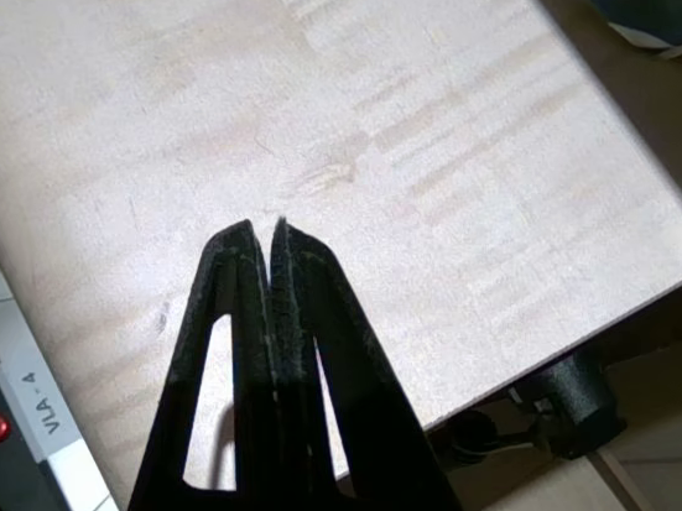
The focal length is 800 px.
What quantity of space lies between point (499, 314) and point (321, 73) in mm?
101

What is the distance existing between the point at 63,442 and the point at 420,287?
56.3cm

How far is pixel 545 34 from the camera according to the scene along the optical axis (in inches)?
11.62

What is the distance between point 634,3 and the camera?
0.936 feet

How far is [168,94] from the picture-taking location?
0.890ft

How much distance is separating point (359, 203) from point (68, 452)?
55.9 centimetres

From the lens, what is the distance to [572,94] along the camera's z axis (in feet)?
0.951

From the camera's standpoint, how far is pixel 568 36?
29.6 cm

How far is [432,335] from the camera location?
26.0cm

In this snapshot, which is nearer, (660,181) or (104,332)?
(104,332)

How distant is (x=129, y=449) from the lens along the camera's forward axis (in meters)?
0.240

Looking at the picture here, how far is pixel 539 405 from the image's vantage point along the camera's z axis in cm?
29.7

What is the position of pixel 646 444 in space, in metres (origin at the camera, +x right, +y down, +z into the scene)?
(0.315, 0.200, 0.904)

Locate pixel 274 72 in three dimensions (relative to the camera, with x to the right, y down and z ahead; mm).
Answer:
(-24, -64, 278)

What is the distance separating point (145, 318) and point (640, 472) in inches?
33.05

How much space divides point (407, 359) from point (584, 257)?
6.7 centimetres

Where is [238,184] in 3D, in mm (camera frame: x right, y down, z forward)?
(-35, -24, 265)

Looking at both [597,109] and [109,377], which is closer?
[109,377]

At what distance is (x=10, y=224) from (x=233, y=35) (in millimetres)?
102

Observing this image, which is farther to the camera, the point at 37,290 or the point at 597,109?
the point at 597,109

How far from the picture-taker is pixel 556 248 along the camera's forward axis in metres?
0.273
